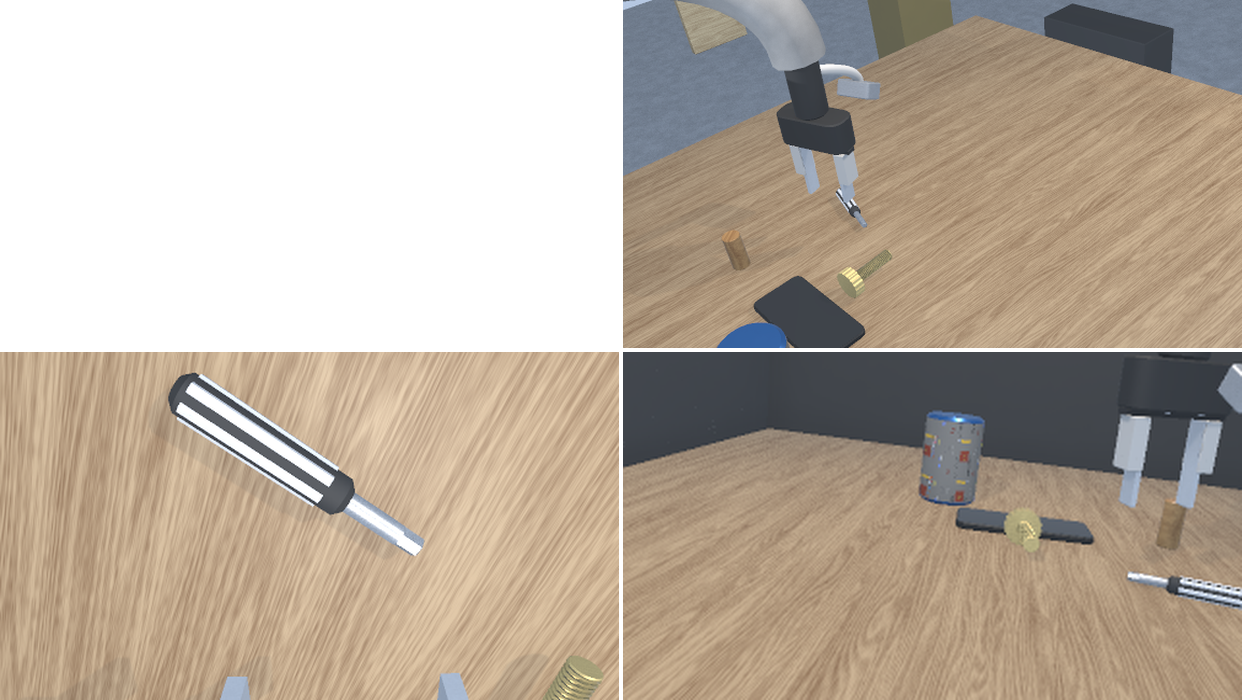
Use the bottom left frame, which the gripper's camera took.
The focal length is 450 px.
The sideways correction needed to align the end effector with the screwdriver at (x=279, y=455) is 2cm left.
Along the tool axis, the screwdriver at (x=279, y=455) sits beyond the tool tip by 5cm.
